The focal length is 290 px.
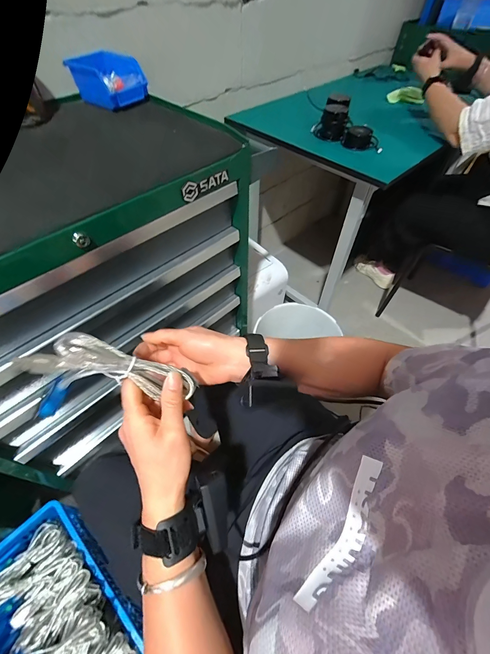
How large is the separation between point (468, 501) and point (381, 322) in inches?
52.46

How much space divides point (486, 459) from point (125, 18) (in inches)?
43.15

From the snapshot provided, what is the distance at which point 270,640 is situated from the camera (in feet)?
0.638

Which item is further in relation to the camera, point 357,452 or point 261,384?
point 261,384

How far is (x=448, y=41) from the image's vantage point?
93.6 cm

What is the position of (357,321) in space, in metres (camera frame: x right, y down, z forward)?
(0.557, -0.026, 1.418)

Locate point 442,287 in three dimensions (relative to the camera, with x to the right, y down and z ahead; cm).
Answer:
(98.3, -19.6, 142.7)

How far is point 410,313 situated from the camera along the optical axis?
1414mm

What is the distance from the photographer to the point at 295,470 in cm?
38.4

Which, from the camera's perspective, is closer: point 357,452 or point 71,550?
point 357,452

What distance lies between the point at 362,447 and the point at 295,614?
0.130 meters

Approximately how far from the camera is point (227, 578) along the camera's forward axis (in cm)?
34.6

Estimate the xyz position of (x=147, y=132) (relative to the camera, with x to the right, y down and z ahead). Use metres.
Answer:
(-0.204, -0.407, 0.599)

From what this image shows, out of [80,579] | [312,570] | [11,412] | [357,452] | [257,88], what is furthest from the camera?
[257,88]

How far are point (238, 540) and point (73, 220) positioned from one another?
477mm

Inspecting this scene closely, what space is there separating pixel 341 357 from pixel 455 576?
0.233m

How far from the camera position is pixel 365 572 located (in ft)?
0.661

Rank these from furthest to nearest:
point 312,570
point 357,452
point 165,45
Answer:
point 165,45, point 357,452, point 312,570

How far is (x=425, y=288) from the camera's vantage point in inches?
57.11

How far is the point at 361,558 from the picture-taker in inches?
8.34

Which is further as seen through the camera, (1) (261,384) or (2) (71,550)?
(2) (71,550)

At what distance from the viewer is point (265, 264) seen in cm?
104.2

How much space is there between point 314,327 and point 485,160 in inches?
30.93
